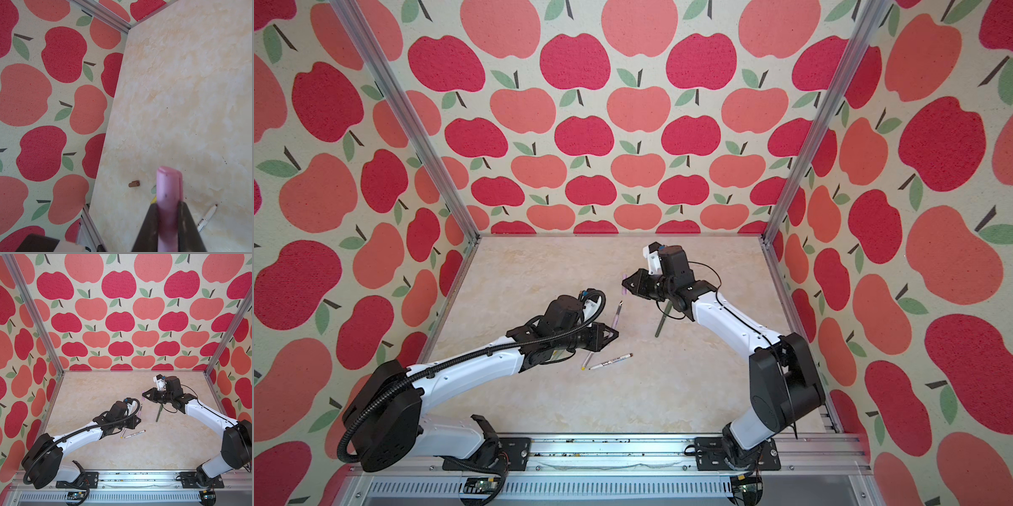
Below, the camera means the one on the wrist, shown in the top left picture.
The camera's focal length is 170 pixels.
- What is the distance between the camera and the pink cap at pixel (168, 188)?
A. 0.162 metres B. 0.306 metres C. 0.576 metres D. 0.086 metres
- D
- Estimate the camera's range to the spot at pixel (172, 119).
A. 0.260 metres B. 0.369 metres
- B
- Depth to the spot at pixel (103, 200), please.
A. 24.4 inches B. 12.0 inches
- A
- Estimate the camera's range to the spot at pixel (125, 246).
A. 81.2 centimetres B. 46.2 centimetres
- B
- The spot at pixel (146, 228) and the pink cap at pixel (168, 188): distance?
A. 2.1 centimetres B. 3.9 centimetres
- A
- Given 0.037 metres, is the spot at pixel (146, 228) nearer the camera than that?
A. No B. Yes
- A
